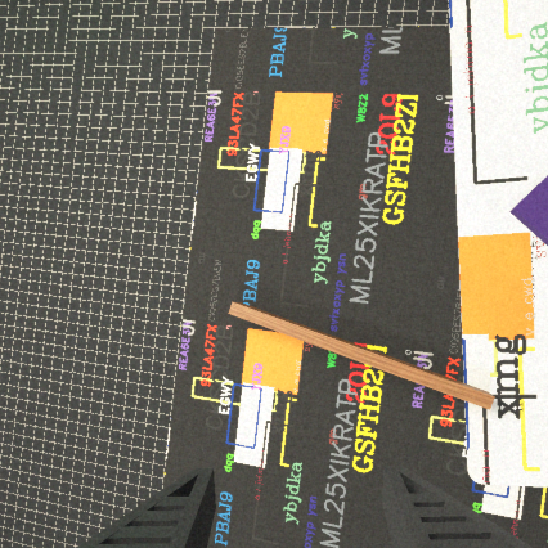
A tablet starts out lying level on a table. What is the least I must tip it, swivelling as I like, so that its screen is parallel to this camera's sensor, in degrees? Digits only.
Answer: 15
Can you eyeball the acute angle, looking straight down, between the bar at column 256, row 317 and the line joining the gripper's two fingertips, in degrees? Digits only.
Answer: 20
